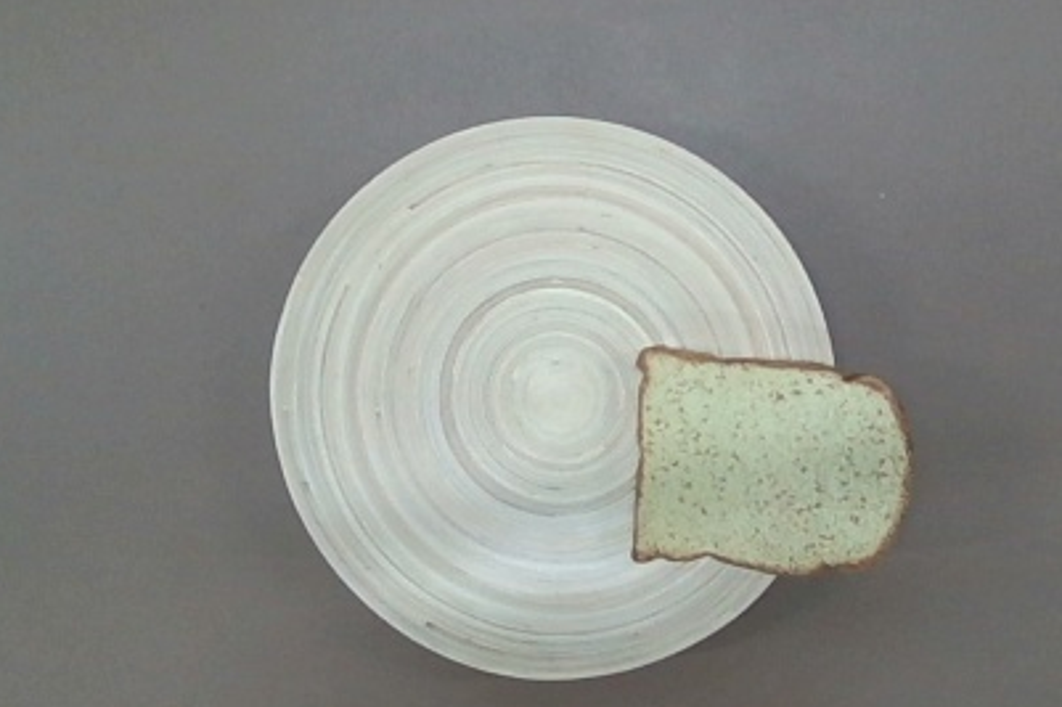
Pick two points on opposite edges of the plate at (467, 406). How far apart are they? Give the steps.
Real size ≈ 30.2 cm
Edges: (464, 663), (616, 125)
Size in the image = √((616 - 464)² + (663 - 125)²) = 559 px
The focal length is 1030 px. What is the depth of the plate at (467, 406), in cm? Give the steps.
Depth = focal length · real size / size in the image = 1030 · 30.2 / 559 = 55.6 cm
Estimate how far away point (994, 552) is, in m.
0.582
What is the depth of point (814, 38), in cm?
55.0
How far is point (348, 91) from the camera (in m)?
0.558
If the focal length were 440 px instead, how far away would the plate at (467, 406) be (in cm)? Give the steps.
Depth = focal length · real size / size in the image = 440 · 30.2 / 559 = 23.8 cm
